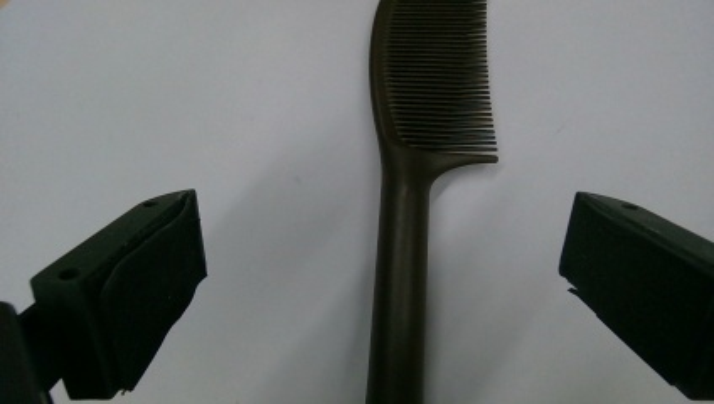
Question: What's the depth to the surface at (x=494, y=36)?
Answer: Somewhere near 16.3 centimetres.

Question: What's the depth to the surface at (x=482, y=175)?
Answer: Somewhere near 14.7 centimetres.

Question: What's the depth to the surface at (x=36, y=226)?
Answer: Somewhere near 17.4 centimetres.

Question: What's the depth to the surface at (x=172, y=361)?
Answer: Somewhere near 14.6 centimetres.

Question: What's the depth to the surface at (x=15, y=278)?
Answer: Somewhere near 16.8 centimetres.

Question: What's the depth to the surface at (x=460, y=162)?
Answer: Somewhere near 14.3 centimetres.

